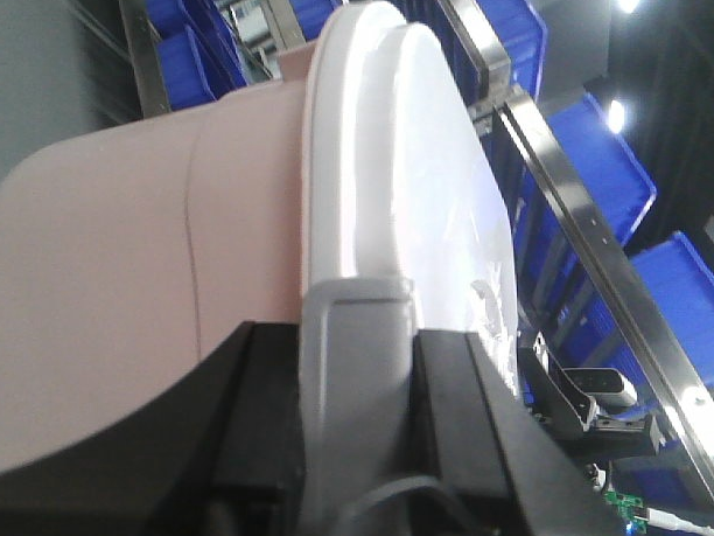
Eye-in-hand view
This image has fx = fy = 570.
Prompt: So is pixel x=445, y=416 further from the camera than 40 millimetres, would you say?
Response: Yes.

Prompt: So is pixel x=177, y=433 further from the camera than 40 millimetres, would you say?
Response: Yes.

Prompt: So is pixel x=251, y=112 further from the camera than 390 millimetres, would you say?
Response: No.

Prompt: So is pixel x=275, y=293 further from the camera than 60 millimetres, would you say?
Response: Yes.

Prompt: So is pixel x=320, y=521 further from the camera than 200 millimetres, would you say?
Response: No.

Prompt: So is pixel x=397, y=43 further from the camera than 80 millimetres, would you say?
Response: Yes.

